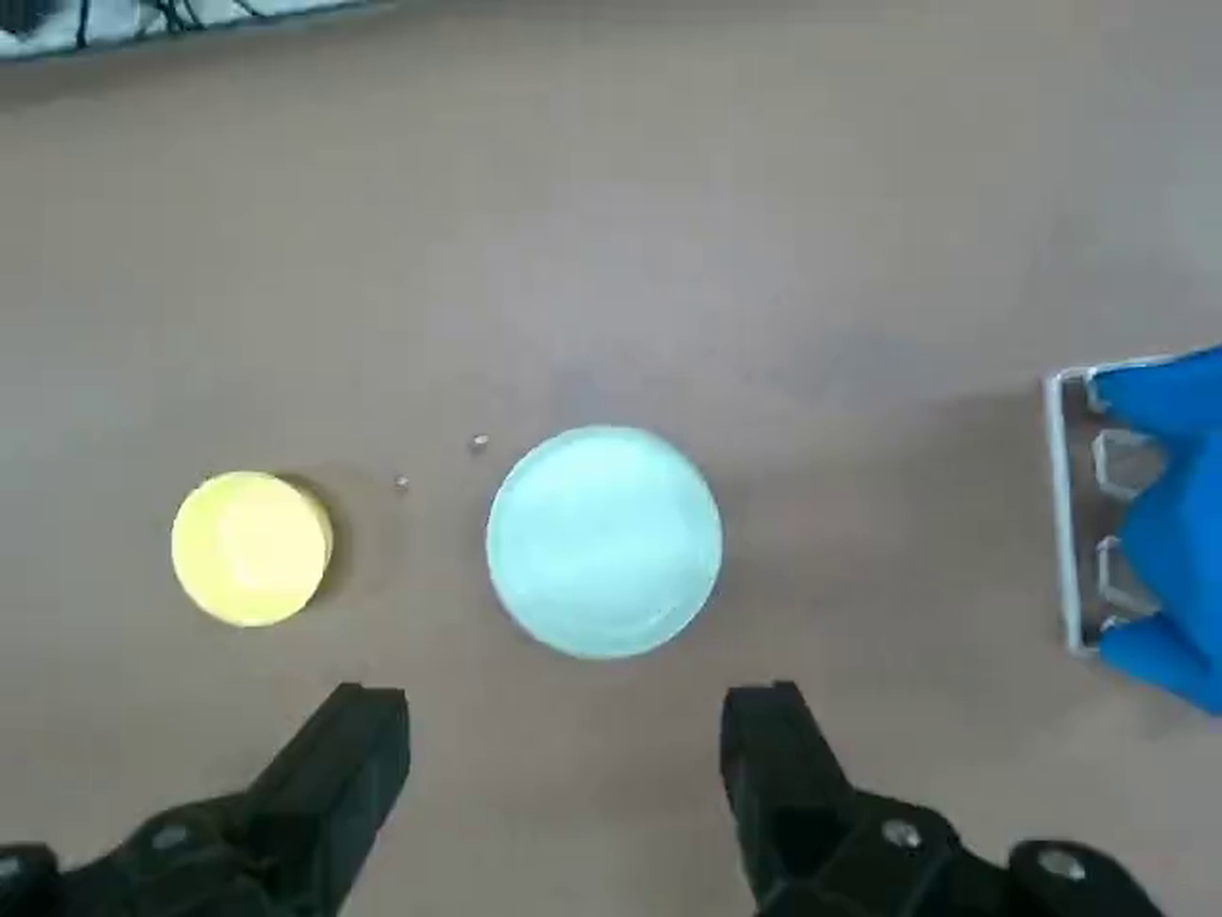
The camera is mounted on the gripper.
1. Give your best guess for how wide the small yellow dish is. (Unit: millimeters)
117
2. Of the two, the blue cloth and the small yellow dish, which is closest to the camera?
blue cloth
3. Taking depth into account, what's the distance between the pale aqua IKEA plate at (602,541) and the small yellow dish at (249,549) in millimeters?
288
